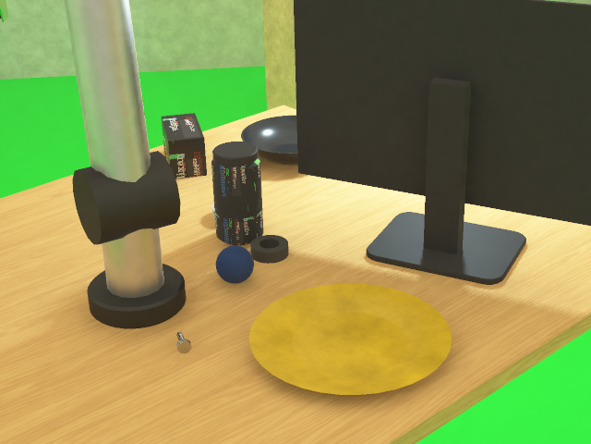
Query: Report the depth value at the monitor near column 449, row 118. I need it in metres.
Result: Approximately 1.46 m.
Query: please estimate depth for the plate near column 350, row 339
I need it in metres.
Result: Approximately 1.36 m.
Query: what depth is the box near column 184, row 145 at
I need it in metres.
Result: Approximately 1.83 m.
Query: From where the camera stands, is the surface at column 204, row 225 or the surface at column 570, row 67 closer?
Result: The surface at column 570, row 67.
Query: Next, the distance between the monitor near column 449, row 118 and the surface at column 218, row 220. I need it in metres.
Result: Approximately 0.40 m.
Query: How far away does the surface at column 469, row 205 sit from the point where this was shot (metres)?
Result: Approximately 1.72 m.
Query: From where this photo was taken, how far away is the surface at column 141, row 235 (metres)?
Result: Approximately 1.37 m.
